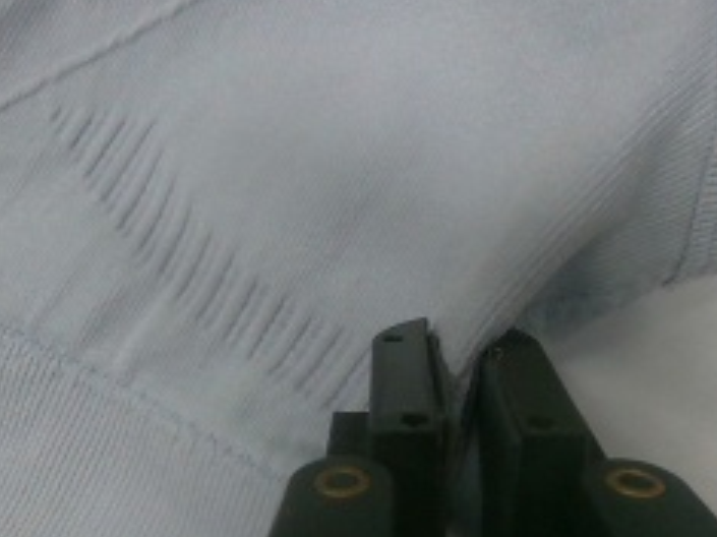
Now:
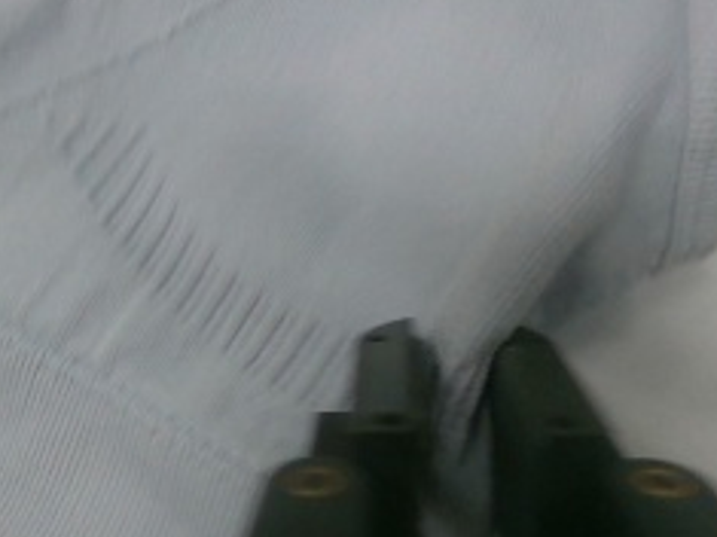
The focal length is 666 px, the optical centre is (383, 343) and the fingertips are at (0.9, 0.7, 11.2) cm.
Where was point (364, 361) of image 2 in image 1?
[380, 362]
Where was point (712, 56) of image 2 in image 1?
out of view
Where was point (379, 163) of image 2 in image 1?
[397, 160]
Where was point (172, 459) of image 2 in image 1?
[193, 465]
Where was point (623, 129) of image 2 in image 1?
[643, 136]
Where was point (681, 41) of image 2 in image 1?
[714, 47]
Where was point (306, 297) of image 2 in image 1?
[325, 299]
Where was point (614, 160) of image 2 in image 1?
[631, 167]
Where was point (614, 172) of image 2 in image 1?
[630, 178]
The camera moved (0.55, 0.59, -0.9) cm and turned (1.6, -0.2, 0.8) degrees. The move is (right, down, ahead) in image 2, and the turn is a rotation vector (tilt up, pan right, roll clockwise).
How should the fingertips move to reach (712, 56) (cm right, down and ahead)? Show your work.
Same point in image 1: out of view, so can't triangulate
Estimated depth: about 12.5 cm
Right of the camera = (x - centre x) * depth / focal length = (712 - 383) * 12.5 / 666 = 6.2 cm
Down from the camera = (y - centre y) * depth / focal length = (56 - 343) * 12.5 / 666 = -5.4 cm
Offset = (right, down, depth) - fingertips = (6.2, -5.4, 12.5) - (0.9, 0.7, 11.2) = (5.3, -6.1, 1.3) cm
Between the fingers? no
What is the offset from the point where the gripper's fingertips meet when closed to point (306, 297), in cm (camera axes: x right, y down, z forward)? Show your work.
Same point in image 1: (325, 299)
Lens distortion: small
Corrected for the turn = (325, 299) rotated by (-1.6, 0.2, -0.8) degrees = (327, 318)
Disparity in x = 327 - 306 = 21 px
Pixels from centre = 327 - 383 = -56 px
Depth = (focal length * move right - pixels from centre * move ahead) / disparity = (666 * 0.55 - (-56) * (-0.9)) / 21 = (366.3 - 50.4) / 21 = 315.9 / 21 = 15.0 cm
Right of the camera = (x - centre x) * depth / focal length = (306 - 383) * 15.0 / 666 = -1.7 cm
Down from the camera = (y - centre y) * depth / focal length = (297 - 343) * 15.0 / 666 = -1.0 cm
Offset = (right, down, depth) - fingertips = (-1.7, -1.0, 15.0) - (0.9, 0.7, 11.2) = (-2.6, -1.7, 3.8) cm
Between the fingers? no
